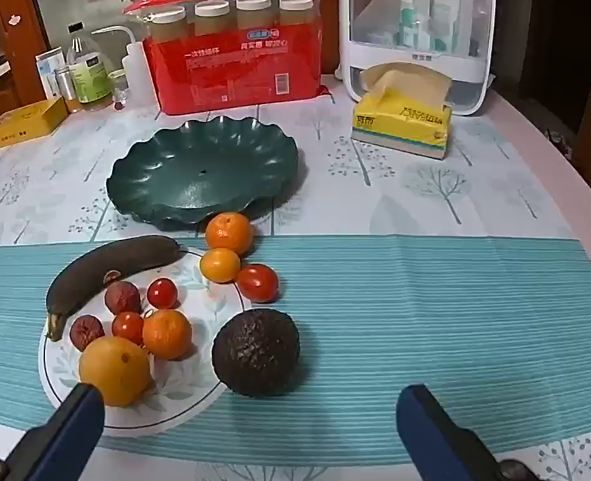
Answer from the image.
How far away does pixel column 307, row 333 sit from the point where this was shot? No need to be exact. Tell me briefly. Around 12 inches.
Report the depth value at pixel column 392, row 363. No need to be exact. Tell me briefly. It's 11 inches away.
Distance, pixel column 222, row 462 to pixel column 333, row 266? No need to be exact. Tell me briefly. It comes to 8 inches.
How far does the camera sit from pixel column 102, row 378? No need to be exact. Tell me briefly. Around 9 inches.
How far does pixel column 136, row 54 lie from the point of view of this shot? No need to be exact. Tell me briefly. Its depth is about 25 inches.
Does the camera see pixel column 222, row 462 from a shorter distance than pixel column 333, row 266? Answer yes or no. yes
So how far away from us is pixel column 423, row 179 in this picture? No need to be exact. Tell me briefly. Roughly 19 inches from the viewpoint.
